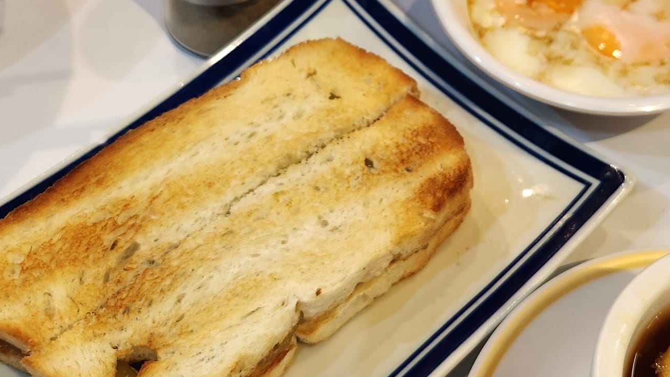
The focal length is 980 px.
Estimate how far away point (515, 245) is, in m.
0.274
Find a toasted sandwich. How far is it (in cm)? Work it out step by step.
Pixel: (211, 258)
Endpoints: (28, 369), (437, 114)
Span in the image = sqrt((437 - 28)^2 + (369 - 114)^2) = 482 px
True span ≈ 12.7 cm
Depth = focal length * true span / span in the image = 980 * 12.7 / 482 = 25.8 cm
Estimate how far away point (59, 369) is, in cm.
24.2
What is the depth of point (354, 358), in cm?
26.0
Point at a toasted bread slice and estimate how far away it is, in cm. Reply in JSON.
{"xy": [159, 189], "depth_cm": 26.8}
